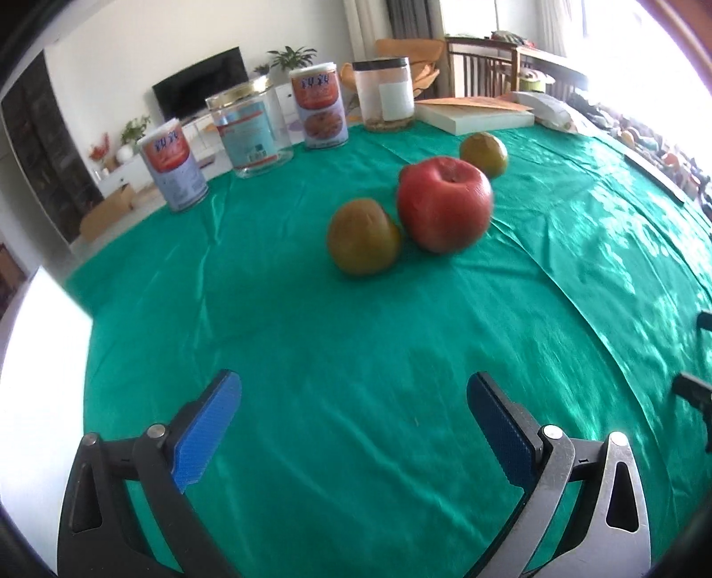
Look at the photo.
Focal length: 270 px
What's the 3D distance the round red apple at [443, 210] to the point at [483, 266] in cm? Reply in plain English.

The actual distance between the round red apple at [443, 210] and the point at [483, 266] is close to 5.3 centimeters.

From the camera, how far is the point at [554, 329] in cm? Reply in plain English.

In camera coordinates, the point at [554, 329] has a depth of 13.6 centimeters.

what's the real distance the brownish-green fruit at [363, 236] to the point at [161, 109]
(in cm) Reply in plain English.

The direct distance between the brownish-green fruit at [363, 236] and the point at [161, 109] works out to 281.9 centimeters.

Distance of the point at [175, 155] from the lens in cm? Reply in plain English.

The camera is separated from the point at [175, 155] by 25.6 centimeters.

